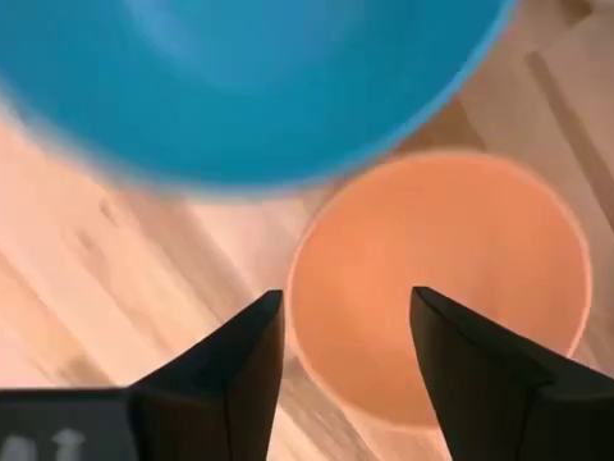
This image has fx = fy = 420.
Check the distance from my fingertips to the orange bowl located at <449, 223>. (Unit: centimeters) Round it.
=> 17 centimeters
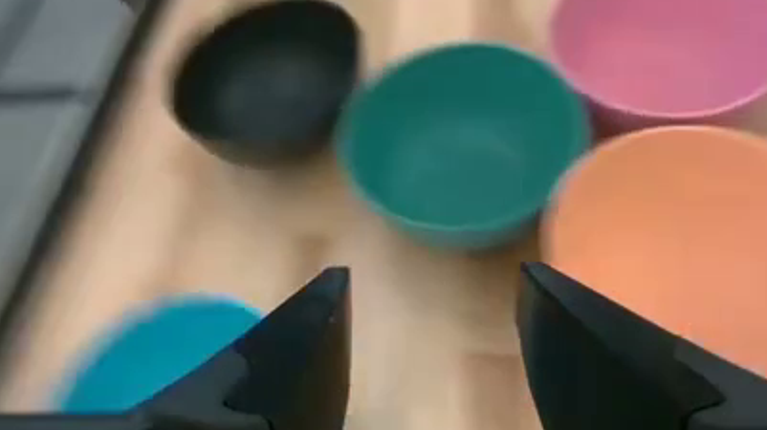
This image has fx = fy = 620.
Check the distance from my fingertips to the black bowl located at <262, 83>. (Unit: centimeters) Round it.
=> 43 centimeters
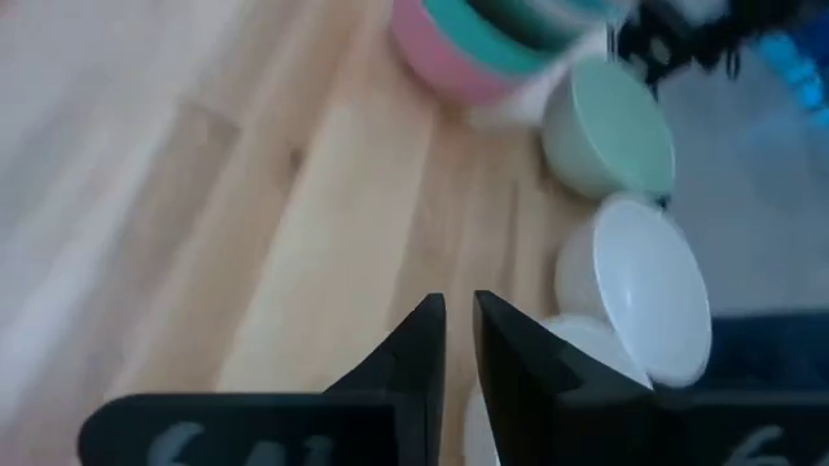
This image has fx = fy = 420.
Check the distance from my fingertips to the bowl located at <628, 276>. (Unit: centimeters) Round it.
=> 34 centimeters
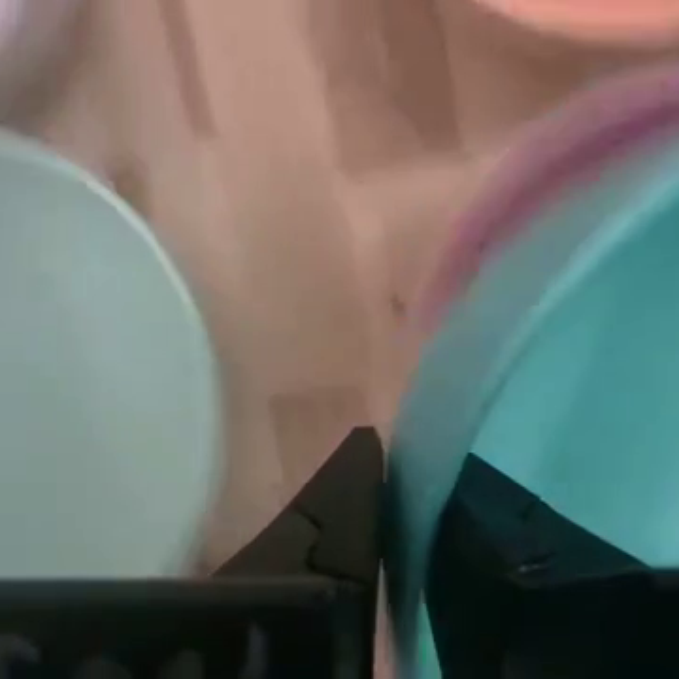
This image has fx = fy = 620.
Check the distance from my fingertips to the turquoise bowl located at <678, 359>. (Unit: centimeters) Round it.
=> 6 centimeters
